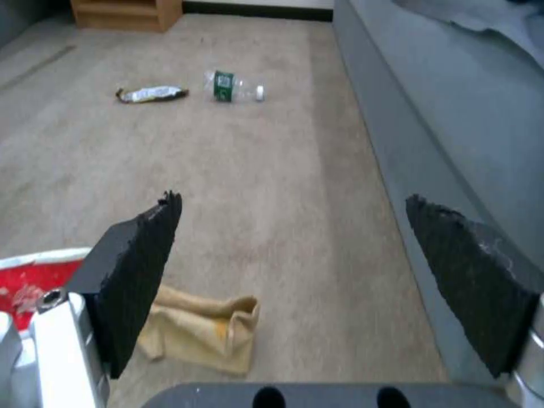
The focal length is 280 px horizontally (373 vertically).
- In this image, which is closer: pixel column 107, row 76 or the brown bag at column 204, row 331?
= brown bag at column 204, row 331
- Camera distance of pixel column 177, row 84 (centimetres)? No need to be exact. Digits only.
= 92
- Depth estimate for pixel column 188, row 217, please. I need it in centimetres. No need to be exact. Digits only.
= 52
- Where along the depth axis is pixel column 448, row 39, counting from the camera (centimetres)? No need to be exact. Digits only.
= 33
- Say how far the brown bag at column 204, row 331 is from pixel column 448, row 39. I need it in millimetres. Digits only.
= 395
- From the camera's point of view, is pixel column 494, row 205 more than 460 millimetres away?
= no
